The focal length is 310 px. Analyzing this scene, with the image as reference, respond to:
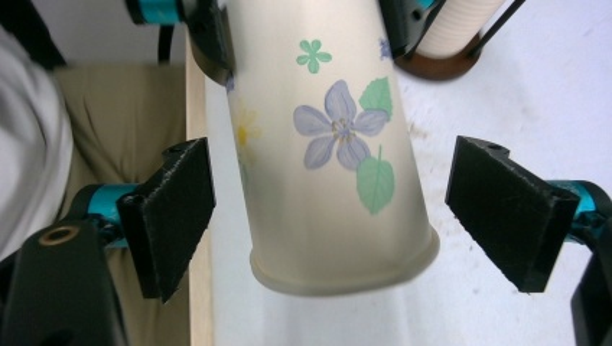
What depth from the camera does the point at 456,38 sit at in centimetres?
27.1

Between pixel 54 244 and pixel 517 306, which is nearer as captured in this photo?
pixel 54 244

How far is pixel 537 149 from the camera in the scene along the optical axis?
0.29m

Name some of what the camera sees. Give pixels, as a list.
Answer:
- cup (325, 144)

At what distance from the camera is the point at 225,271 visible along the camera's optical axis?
217mm

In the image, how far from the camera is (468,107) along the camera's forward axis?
0.955ft

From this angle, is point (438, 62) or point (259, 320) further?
point (438, 62)

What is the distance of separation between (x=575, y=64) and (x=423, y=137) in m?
0.21

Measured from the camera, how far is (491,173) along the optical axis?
8.5cm

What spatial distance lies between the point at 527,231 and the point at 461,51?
27.4 centimetres

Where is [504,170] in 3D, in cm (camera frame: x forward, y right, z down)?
(7.9, 5.0, 0.0)

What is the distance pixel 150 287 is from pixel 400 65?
0.913 feet

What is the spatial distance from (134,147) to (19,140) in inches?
3.80

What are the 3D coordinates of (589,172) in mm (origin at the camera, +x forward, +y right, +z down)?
(285, 260, 0)

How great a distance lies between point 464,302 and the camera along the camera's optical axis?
0.759 feet

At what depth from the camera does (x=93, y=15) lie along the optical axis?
3.314 ft

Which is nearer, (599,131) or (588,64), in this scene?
(599,131)

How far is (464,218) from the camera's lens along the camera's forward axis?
98mm
